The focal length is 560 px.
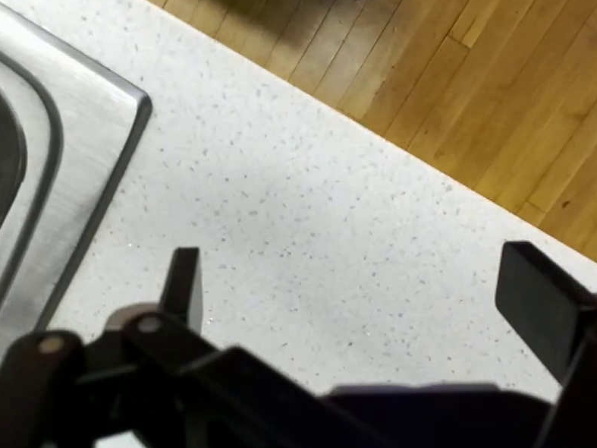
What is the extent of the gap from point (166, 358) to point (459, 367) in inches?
11.92

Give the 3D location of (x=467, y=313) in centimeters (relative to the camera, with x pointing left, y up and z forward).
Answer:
(-10.4, -5.5, 36.1)

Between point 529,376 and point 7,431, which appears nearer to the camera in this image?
point 7,431

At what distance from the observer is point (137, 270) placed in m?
0.331

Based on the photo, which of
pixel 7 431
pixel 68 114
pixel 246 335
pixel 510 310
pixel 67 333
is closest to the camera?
pixel 7 431

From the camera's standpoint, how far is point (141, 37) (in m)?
0.293

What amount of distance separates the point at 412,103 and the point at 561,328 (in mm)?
1074

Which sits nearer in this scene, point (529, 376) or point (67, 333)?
point (67, 333)

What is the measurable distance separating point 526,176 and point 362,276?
0.996 metres

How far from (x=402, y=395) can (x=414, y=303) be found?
0.859 ft

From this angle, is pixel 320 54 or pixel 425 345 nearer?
pixel 425 345

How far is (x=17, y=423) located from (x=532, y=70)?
1.250 meters

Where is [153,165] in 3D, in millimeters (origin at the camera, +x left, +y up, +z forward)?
(83, 34, 313)

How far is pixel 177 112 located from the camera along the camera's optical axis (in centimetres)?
30.5

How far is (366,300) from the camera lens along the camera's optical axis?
1.155ft

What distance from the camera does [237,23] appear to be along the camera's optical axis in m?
1.089

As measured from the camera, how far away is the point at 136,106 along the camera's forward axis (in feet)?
0.965

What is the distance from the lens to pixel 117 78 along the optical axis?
0.294m

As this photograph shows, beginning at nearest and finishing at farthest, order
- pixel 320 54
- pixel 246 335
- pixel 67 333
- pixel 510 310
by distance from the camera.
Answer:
pixel 67 333, pixel 510 310, pixel 246 335, pixel 320 54

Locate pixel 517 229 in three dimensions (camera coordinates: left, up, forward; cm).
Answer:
(-13.1, -0.3, 35.0)

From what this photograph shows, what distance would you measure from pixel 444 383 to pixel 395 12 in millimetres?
913

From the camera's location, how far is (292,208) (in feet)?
1.085

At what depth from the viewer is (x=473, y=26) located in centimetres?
113.6
